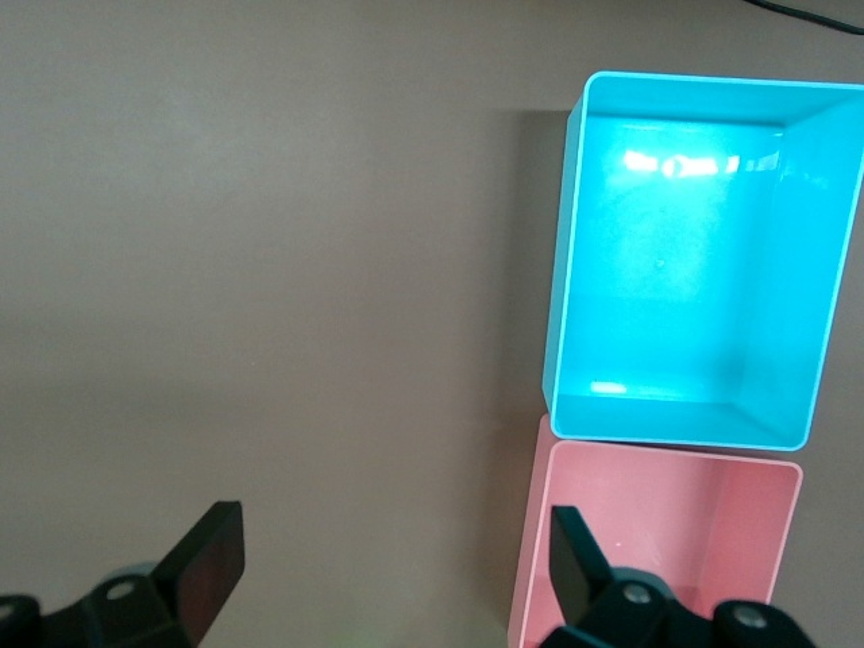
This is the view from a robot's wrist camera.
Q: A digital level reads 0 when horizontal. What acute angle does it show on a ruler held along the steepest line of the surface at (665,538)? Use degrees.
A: Roughly 0 degrees.
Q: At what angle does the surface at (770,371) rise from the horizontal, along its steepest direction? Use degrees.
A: Roughly 88 degrees.
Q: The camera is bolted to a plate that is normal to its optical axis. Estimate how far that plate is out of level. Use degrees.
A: Roughly 11 degrees.
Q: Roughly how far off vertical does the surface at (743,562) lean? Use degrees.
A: Roughly 4 degrees.
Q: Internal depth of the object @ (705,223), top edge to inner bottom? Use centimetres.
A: Roughly 10cm.
